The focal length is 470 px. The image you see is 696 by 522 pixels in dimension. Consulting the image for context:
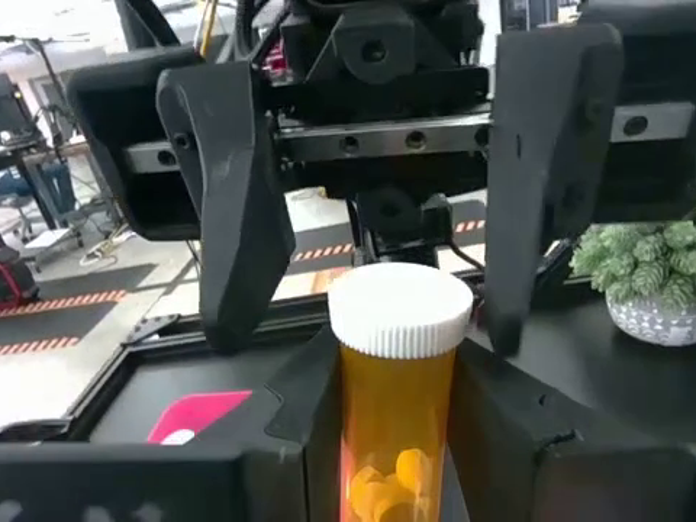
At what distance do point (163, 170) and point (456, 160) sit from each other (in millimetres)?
96

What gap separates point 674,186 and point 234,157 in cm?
12.7

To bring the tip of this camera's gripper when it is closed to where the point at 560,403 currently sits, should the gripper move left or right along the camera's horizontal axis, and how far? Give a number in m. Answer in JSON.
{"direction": "right", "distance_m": 0.021}

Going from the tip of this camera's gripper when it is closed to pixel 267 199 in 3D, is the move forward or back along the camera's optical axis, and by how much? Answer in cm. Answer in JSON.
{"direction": "forward", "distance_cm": 2.4}

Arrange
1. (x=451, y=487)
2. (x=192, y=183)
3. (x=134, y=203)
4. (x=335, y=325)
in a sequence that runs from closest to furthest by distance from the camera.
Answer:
1. (x=335, y=325)
2. (x=192, y=183)
3. (x=134, y=203)
4. (x=451, y=487)

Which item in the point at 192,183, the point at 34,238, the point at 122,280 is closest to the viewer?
the point at 192,183

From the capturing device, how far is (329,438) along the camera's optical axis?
0.245 feet

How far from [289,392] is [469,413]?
0.106 ft

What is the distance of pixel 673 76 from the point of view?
0.122m

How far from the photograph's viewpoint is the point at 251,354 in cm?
54.6

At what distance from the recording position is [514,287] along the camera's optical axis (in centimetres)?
9.2

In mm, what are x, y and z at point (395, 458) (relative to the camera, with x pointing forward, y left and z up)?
(90, -9, -38)

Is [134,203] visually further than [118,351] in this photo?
No

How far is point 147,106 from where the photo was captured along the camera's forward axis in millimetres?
145

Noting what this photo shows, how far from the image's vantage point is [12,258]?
10.250 ft

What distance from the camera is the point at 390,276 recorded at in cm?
9.9

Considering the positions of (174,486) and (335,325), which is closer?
(174,486)

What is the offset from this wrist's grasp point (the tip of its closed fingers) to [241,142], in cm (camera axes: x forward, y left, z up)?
(1.3, 3.8, 5.1)

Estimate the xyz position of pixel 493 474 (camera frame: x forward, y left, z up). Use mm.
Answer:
(72, -23, -33)

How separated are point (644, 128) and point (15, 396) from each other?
270.5cm

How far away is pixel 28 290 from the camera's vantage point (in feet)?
10.415

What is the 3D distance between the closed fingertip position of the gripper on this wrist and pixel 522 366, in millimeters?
362

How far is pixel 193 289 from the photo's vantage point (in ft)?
9.293

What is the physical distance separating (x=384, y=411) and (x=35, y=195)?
469.7cm

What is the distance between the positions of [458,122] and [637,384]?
1.131ft

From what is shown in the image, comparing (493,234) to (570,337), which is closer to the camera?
(493,234)

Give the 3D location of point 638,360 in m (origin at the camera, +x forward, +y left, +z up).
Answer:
(0.404, -0.253, -0.086)
